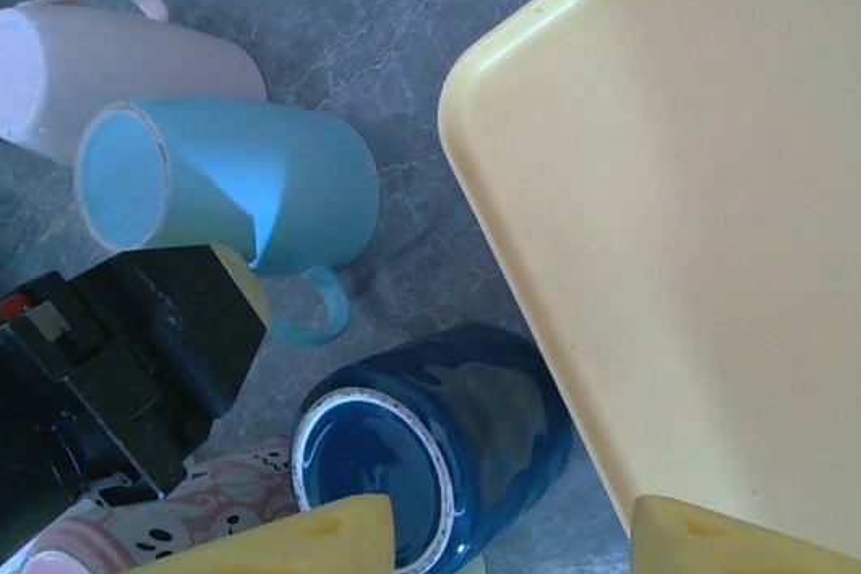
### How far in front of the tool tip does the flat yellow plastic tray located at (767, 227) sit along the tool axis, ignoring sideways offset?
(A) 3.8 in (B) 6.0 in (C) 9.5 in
(B) 6.0 in

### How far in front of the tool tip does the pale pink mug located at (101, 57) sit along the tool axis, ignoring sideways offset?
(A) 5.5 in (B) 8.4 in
(B) 8.4 in

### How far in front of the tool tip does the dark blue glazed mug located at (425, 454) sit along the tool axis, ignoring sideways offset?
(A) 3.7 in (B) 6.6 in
(A) 3.7 in

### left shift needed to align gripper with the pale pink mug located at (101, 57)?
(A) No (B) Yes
(B) Yes

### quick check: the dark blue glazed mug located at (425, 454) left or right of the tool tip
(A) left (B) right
(A) left

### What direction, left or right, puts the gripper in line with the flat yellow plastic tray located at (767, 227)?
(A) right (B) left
(A) right

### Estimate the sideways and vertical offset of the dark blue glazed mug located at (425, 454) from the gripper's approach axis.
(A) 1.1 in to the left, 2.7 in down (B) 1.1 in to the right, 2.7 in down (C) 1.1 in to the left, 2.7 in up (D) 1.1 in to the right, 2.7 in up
(A) 1.1 in to the left, 2.7 in down

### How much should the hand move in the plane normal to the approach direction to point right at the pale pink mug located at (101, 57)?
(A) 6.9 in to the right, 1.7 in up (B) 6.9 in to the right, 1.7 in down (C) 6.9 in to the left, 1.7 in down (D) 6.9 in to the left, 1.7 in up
(D) 6.9 in to the left, 1.7 in up

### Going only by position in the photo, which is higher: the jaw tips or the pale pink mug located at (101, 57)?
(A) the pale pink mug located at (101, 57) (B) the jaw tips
(A) the pale pink mug located at (101, 57)

